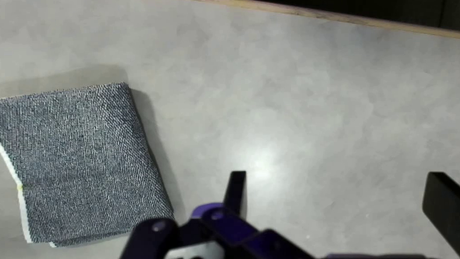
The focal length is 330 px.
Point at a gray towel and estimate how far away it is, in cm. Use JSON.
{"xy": [69, 137], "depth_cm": 47.2}
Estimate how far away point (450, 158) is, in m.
0.631
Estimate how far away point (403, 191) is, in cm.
63.9
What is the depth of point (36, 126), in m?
0.461
